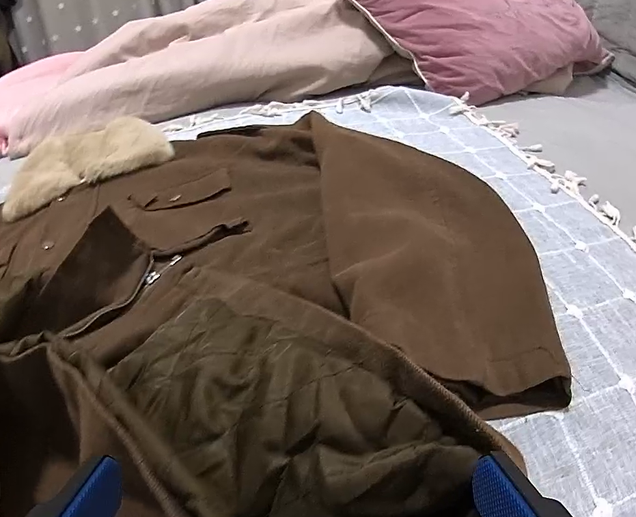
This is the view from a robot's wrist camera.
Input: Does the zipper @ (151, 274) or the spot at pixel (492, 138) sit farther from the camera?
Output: The spot at pixel (492, 138)
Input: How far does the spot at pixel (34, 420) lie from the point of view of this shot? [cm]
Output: 17.4 cm
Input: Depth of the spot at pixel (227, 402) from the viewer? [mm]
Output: 173 mm
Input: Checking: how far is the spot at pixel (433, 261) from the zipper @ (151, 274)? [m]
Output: 0.221 m
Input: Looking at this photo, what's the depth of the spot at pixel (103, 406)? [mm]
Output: 134 mm
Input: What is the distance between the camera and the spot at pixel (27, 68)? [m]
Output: 1.049 m
